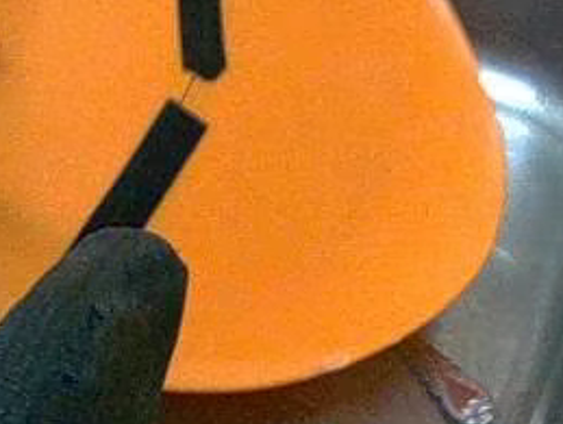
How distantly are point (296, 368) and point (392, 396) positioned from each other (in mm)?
73

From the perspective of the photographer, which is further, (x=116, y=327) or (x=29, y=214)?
(x=29, y=214)

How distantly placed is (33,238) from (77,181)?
0.080 ft

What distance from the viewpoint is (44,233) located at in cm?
29.1

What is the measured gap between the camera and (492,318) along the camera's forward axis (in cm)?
39.6

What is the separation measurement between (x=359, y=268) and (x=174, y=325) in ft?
0.747

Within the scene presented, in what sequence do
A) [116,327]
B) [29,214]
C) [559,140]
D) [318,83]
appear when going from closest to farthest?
[116,327] → [29,214] → [318,83] → [559,140]

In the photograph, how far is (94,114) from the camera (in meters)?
0.306

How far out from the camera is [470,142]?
34.7 centimetres

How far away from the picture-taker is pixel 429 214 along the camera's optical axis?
336mm

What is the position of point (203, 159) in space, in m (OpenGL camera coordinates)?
(-0.028, 0.019, -0.315)

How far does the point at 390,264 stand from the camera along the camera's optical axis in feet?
1.069

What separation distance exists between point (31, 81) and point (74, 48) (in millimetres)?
20

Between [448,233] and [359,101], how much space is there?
0.063m

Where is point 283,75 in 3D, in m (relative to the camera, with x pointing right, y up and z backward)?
(0.001, 0.053, -0.336)

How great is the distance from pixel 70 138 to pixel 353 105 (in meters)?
0.109

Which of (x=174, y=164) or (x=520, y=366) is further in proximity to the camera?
(x=520, y=366)

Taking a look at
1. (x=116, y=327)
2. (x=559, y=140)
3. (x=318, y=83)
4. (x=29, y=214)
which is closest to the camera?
(x=116, y=327)

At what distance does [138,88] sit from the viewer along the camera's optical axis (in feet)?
1.029

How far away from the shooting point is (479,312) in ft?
1.312

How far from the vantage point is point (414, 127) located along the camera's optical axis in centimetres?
34.7

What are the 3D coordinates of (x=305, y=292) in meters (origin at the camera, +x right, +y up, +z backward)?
(0.009, -0.029, -0.314)

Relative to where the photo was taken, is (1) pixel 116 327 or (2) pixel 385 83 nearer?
(1) pixel 116 327
